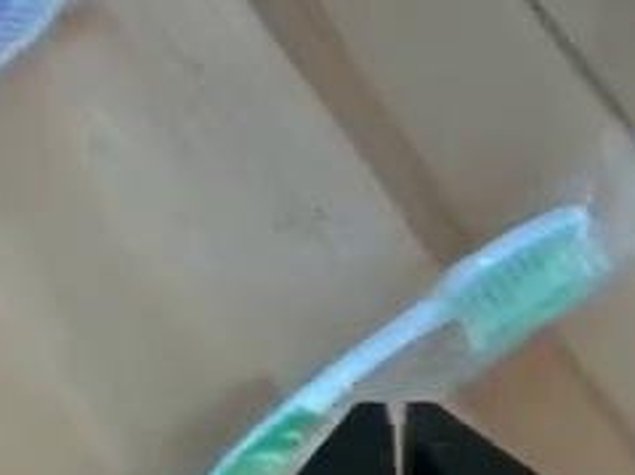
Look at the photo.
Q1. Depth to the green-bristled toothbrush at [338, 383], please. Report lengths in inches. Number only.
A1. 7.1

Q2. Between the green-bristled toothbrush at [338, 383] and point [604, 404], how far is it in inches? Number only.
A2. 2.1

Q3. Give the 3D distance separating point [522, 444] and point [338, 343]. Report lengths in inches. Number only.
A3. 1.7

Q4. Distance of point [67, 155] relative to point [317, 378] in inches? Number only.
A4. 2.9

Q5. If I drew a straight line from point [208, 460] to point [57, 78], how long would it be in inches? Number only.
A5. 3.5

